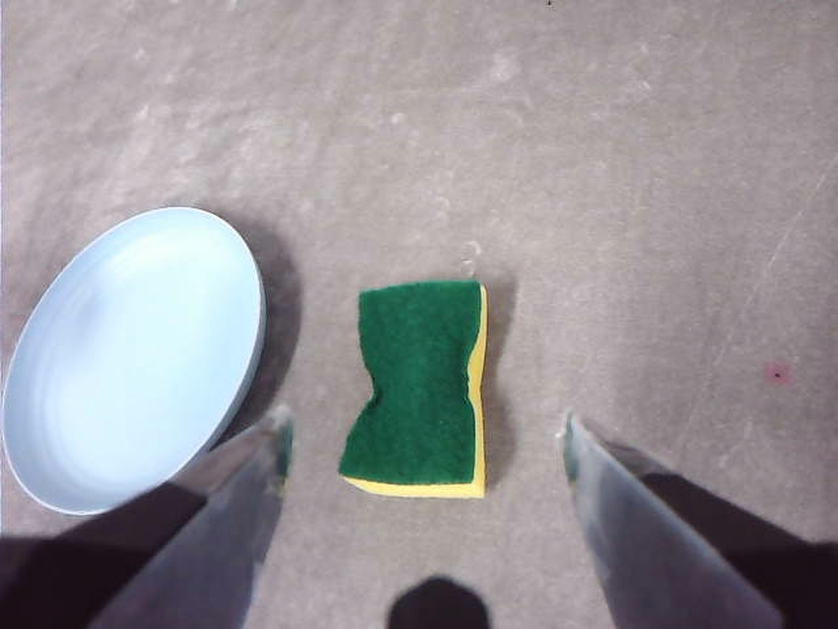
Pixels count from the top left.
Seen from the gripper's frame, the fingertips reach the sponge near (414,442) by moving 6 millimetres left, 78 millimetres down and 111 millimetres forward.
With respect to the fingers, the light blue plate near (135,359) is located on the left.
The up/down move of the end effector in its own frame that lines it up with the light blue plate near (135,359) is 99 millimetres down.
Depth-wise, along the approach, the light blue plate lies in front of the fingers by 242 millimetres.
